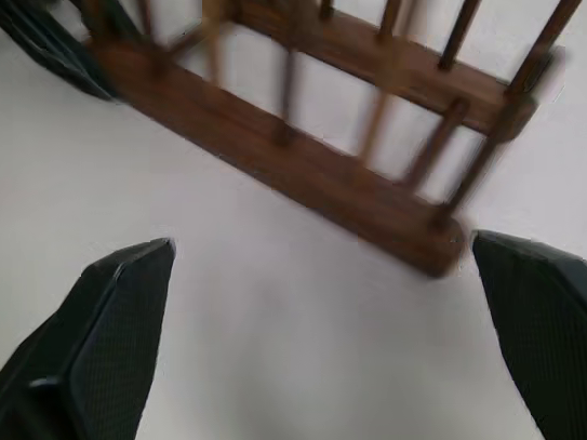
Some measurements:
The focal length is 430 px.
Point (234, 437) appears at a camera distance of 136 mm.
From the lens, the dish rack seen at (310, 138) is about 204 mm away.
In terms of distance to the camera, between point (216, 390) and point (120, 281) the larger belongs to point (216, 390).
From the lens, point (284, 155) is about 193 mm away.
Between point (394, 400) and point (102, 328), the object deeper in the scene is point (394, 400).
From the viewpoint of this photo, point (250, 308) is 160 mm away.
